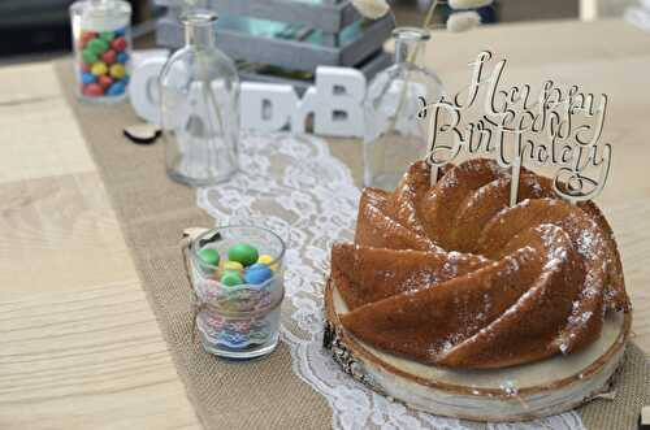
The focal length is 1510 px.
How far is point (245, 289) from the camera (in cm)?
118.4
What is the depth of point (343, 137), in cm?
167.3
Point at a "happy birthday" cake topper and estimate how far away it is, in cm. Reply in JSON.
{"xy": [523, 130], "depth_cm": 123.7}
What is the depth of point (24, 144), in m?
1.61
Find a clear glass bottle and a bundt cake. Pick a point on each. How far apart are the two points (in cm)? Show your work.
Clear glass bottle: pixel (200, 107), depth ≈ 161.8 cm
Bundt cake: pixel (477, 268), depth ≈ 116.9 cm
Difference in the image plane ≈ 29.6 cm
Depth difference = 161.8 − 116.9 = 44.9 cm
Straight-line distance = √(difference in the image plane² + depth difference²) = √(29.6² + 44.9²) = 53.8 cm
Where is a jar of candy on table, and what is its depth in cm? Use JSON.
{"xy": [237, 290], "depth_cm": 118.2}
